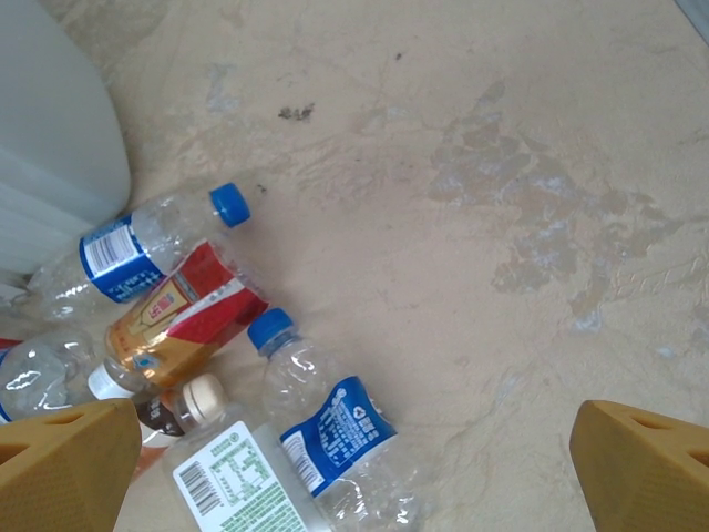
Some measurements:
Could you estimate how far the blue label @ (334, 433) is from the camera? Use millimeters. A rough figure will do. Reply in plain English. Roughly 245 mm from the viewpoint.
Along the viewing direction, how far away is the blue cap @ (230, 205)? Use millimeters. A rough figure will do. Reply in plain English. Looks like 310 mm.
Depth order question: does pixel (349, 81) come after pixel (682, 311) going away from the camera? yes
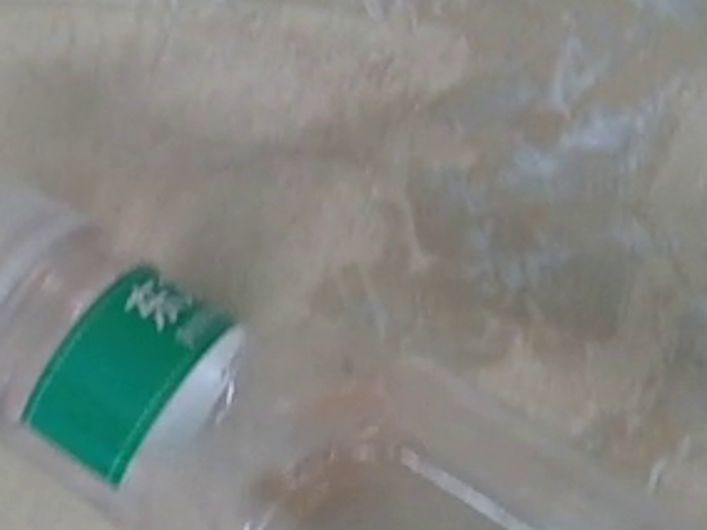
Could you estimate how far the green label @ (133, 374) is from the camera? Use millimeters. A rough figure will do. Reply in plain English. Roughly 142 mm from the viewpoint.
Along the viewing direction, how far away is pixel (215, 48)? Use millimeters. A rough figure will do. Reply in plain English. Looks like 177 mm.
